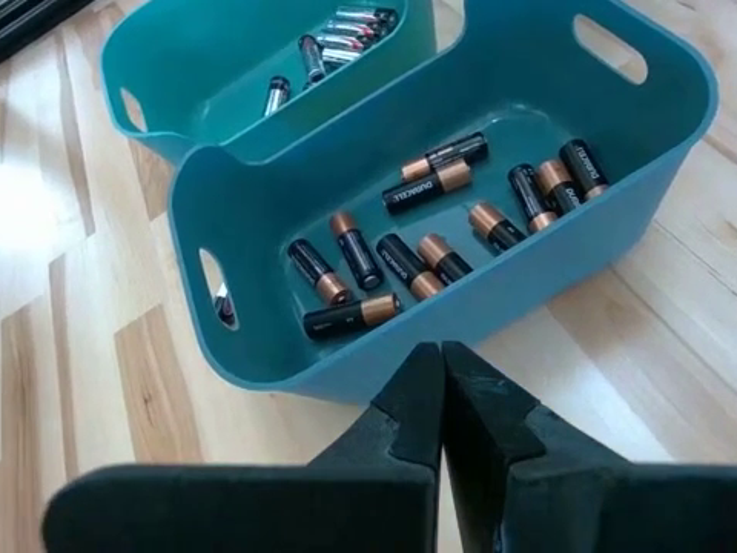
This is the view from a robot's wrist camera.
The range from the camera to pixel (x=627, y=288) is 0.22 m.
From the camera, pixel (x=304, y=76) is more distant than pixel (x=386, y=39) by 0.09 m.
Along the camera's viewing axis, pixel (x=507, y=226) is 0.24 m out.
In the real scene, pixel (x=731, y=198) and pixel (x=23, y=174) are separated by 0.54 m, point to point.
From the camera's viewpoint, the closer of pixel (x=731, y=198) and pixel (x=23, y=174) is pixel (x=731, y=198).
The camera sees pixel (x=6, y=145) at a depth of 0.50 m.
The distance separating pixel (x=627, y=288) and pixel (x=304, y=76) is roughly 0.27 m.
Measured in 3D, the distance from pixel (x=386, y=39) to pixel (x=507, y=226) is 0.13 m.
